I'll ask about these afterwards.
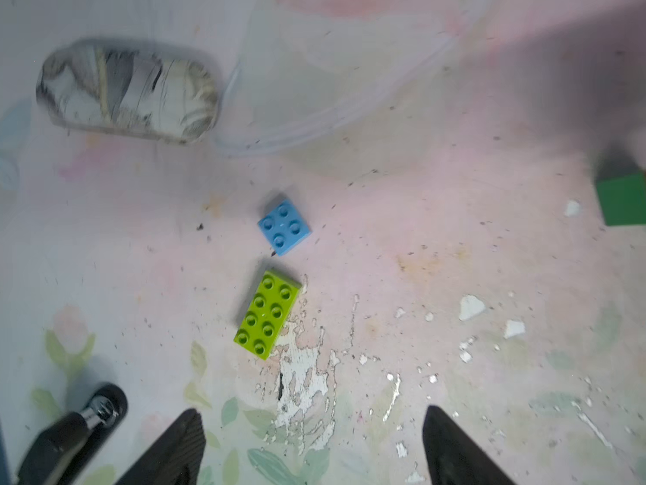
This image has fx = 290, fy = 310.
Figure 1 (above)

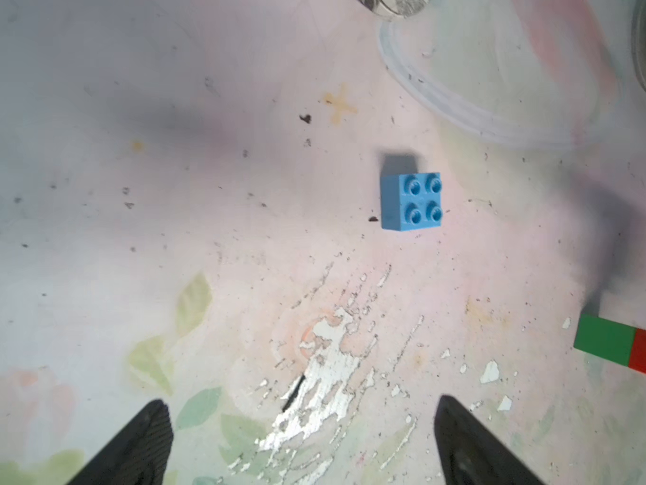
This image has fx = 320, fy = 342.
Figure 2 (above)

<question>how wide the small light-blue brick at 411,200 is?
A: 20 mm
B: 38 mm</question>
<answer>B: 38 mm</answer>
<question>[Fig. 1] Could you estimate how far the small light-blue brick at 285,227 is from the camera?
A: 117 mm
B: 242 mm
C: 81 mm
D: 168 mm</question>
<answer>B: 242 mm</answer>
